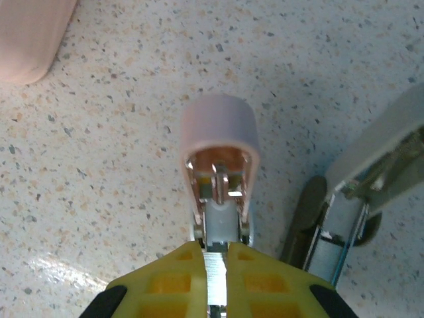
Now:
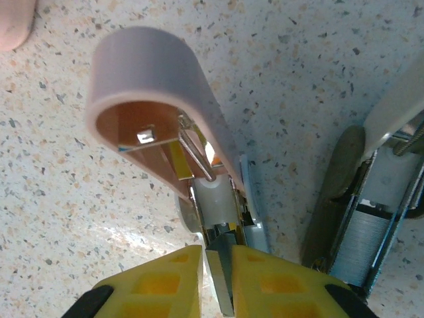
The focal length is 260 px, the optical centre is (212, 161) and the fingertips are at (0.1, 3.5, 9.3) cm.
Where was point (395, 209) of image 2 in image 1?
[347, 239]
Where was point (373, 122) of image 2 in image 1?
[332, 173]
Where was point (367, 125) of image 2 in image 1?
[327, 175]
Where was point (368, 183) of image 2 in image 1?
[328, 218]
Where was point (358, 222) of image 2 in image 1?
[321, 249]
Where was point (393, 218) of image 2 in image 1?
[345, 246]
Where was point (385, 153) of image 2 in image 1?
[340, 196]
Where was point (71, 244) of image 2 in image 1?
[57, 272]
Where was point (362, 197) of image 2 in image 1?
[324, 229]
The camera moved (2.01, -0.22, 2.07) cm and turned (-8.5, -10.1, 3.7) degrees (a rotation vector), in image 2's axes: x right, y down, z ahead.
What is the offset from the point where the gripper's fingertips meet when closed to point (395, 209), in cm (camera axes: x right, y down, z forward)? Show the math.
Match in image 1: (347, 239)
Lens distortion: small, but the shift is too small to rely on once the turn is undone
Depth by eye ≈ 8.3 cm
Right of the camera = (x − centre x) × depth ÷ focal length = (395 − 212) × 8.3 ÷ 260 = 5.8 cm
Down from the camera = (y − centre y) × depth ÷ focal length = (209 − 161) × 8.3 ÷ 260 = 1.5 cm
Offset = (right, down, depth) − fingertips = (5.8, 1.5, 8.3) − (0.1, 3.5, 9.3) = (5.7, -2.0, -1.0) cm
Would closing now pinch that exact spot? no
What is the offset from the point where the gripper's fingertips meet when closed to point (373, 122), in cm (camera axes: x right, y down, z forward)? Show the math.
Match in image 1: (332, 173)
Lens distortion: small, but the shift is too small to rely on once the turn is undone
Depth by eye ≈ 7.7 cm
Right of the camera = (x − centre x) × depth ÷ focal length = (373 − 212) × 7.7 ÷ 260 = 4.8 cm
Down from the camera = (y − centre y) × depth ÷ focal length = (122 − 161) × 7.7 ÷ 260 = -1.2 cm
Offset = (right, down, depth) − fingertips = (4.8, -1.2, 7.7) − (0.1, 3.5, 9.3) = (4.7, -4.7, -1.6) cm
Would closing now pinch that exact spot? no
